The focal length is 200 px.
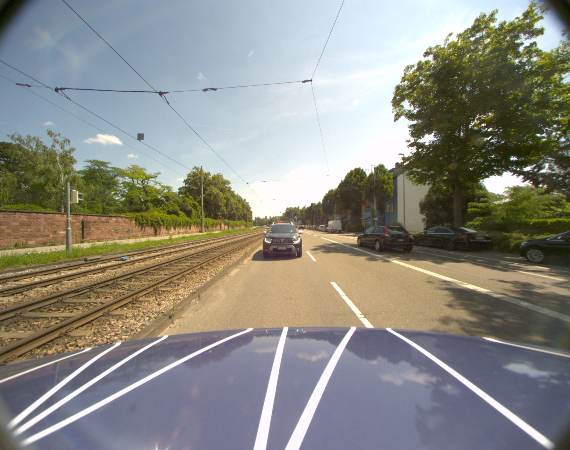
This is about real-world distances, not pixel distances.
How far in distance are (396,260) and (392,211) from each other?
93.6 ft

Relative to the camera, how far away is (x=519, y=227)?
557 inches

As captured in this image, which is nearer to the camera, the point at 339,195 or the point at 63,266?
the point at 63,266

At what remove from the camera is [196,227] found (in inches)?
1323

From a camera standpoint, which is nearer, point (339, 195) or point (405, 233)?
point (405, 233)

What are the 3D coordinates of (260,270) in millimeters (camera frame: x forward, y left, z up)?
(7407, 969, -1594)

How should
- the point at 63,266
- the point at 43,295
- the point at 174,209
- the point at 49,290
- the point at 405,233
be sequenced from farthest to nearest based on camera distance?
the point at 174,209 → the point at 405,233 → the point at 63,266 → the point at 49,290 → the point at 43,295

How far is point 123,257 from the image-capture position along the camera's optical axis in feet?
34.0

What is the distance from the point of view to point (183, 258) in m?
10.4

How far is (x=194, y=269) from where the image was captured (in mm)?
7195

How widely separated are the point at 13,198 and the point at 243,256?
38.6m

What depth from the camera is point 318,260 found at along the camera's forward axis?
29.1 feet

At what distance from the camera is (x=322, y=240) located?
19549 millimetres

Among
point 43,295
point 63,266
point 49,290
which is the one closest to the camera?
point 43,295

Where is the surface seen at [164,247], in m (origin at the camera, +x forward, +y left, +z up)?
(14.05, 8.52, -1.41)

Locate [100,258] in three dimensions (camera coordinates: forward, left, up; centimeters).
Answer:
(932, 866, -144)

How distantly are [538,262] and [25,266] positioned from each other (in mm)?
18751

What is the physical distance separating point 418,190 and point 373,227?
927 centimetres

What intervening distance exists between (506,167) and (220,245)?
20.6 metres

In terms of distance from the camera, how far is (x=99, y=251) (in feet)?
32.7

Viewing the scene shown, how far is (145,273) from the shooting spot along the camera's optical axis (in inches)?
264

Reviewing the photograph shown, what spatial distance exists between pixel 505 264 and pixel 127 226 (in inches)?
1007

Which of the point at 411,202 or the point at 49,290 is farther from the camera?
the point at 411,202
